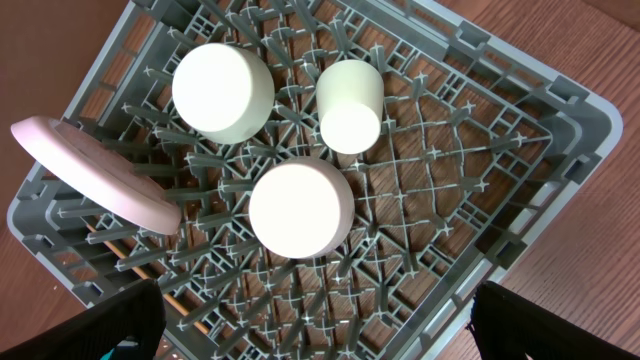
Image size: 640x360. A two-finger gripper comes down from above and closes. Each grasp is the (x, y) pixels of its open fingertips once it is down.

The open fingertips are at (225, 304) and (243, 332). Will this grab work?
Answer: No

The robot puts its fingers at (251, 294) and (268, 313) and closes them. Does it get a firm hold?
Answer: Yes

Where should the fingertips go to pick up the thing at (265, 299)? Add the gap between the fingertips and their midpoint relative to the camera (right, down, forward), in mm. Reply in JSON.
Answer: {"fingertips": [[252, 292], [264, 317]], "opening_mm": 35, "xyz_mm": [-74, 159, 410]}

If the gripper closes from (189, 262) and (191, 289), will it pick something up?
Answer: No

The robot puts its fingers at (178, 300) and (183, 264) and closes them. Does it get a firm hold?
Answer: Yes

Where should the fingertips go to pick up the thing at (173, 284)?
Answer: [[180, 268], [182, 295]]

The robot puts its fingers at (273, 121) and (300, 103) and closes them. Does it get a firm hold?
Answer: Yes

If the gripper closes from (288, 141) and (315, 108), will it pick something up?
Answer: No

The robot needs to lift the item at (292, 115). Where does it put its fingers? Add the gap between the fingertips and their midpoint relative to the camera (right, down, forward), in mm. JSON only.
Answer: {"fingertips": [[274, 95], [301, 129]], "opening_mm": 52, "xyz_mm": [-33, -75, 367]}

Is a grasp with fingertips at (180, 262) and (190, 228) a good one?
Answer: No

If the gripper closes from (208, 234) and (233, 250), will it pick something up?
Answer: No

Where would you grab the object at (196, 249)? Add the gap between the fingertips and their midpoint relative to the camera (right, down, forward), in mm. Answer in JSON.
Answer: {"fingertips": [[180, 240], [195, 268]], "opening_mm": 41, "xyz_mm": [-166, 97, 414]}

